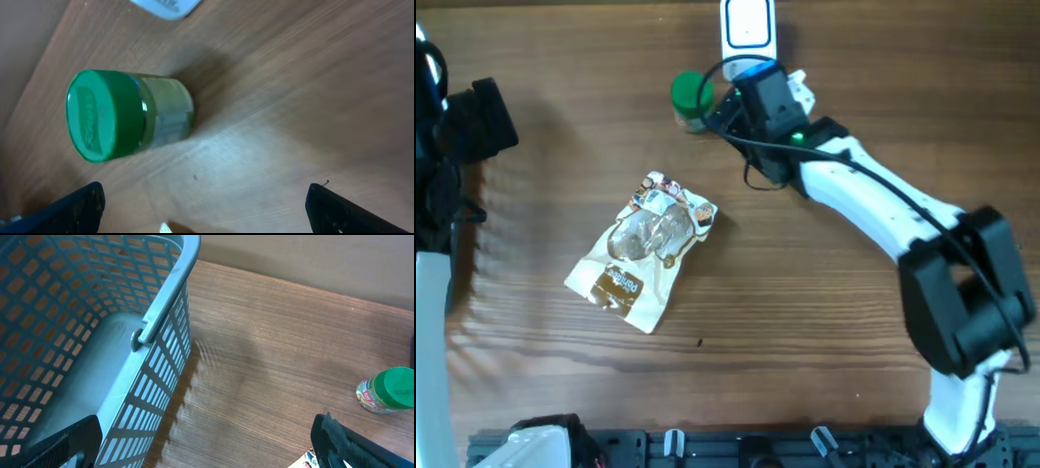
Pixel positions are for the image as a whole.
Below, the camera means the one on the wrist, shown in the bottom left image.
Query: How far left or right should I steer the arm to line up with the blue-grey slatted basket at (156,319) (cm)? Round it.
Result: left 4 cm
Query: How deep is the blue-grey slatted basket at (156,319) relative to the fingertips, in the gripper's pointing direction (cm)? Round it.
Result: approx. 11 cm
